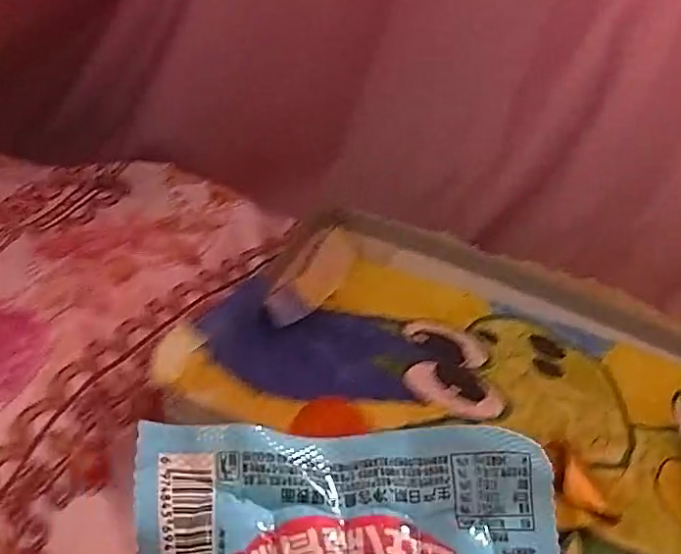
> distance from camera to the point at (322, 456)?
Roughly 14.1cm from the viewpoint.
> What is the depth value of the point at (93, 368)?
About 29.8cm.
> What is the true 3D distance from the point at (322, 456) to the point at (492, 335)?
32.1cm
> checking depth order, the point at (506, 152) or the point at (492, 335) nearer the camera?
The point at (492, 335) is the nearer one.
